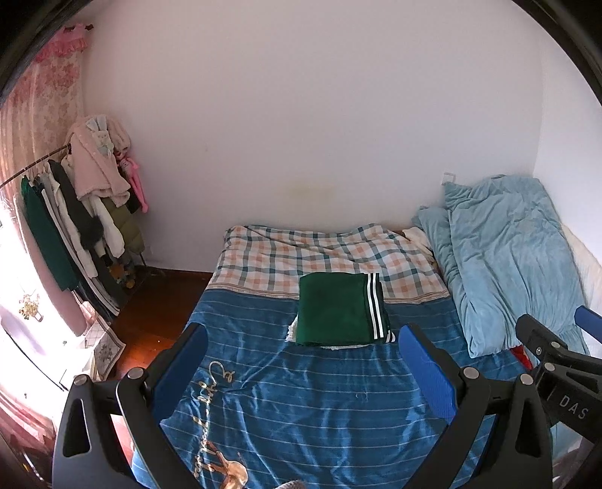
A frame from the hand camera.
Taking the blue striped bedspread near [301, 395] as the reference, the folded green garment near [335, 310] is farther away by 182 millimetres.
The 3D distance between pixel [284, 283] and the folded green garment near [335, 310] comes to 338 millimetres.
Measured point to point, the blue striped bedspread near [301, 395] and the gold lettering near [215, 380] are 278 millimetres apart.
